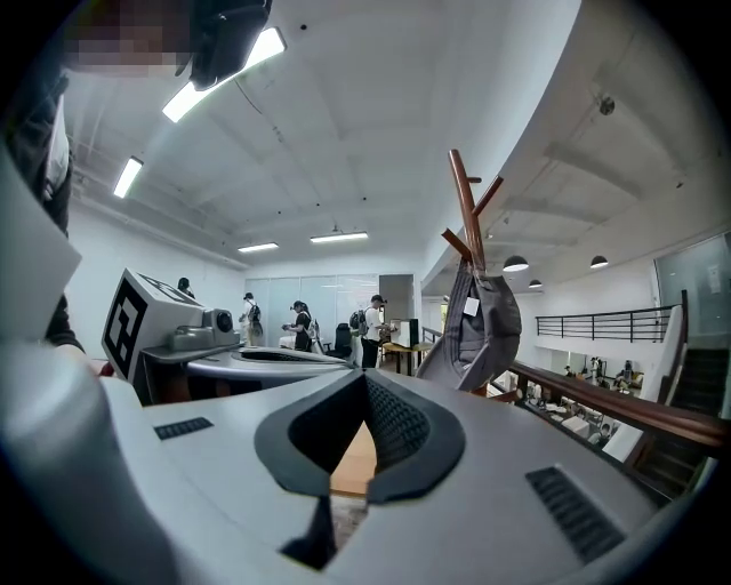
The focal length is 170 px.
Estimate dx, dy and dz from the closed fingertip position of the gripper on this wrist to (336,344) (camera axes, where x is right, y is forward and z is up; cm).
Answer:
(-71.6, 398.1, -127.5)

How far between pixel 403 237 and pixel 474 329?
4.42 m

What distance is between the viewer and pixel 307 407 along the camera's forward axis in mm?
62

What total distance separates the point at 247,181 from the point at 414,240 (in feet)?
13.05

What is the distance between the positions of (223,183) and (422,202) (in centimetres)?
407.6

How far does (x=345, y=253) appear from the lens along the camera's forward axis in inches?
178.99

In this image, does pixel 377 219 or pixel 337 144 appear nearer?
pixel 337 144

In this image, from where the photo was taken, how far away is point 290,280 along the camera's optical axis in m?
4.66

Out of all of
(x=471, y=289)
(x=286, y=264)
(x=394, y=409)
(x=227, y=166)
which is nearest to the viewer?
(x=394, y=409)

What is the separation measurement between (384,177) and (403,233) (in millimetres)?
1800

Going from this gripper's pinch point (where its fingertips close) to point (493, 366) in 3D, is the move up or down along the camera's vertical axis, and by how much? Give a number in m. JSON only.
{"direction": "down", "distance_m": 0.063}

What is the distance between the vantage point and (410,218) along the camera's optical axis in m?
4.04

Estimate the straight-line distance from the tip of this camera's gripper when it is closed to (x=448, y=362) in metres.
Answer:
0.28

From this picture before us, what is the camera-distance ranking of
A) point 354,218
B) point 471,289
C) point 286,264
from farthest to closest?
point 286,264, point 354,218, point 471,289

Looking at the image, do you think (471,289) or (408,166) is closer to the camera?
(471,289)

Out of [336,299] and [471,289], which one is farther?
[336,299]

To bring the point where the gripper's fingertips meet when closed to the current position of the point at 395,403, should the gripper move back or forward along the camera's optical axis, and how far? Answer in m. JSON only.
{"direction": "back", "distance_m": 0.032}

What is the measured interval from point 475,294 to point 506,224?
4148 mm

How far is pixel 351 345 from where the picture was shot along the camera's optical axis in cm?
399.1

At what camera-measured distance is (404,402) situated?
0.07 m

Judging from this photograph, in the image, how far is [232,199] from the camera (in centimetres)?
293.7

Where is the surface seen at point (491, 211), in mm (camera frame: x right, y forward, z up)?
(1101, 1250, 686)

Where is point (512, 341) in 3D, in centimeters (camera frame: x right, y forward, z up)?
(23.6, 22.5, -8.2)

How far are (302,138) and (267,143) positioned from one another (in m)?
0.54

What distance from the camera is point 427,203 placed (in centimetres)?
302.0

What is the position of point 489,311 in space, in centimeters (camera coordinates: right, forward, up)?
(17.8, 21.9, -3.1)

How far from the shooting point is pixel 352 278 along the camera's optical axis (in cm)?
445.0
